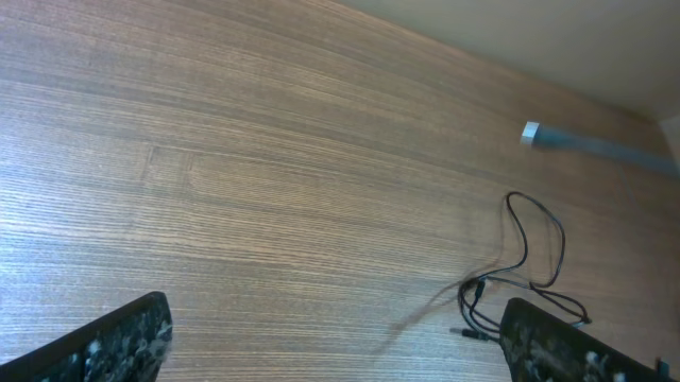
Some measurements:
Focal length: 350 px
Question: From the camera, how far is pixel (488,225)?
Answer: 0.468 m

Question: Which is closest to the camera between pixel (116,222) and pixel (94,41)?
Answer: pixel (116,222)

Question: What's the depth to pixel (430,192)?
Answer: 0.450 m

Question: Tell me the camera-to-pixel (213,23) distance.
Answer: 0.414 m

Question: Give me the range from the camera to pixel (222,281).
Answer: 0.319 m

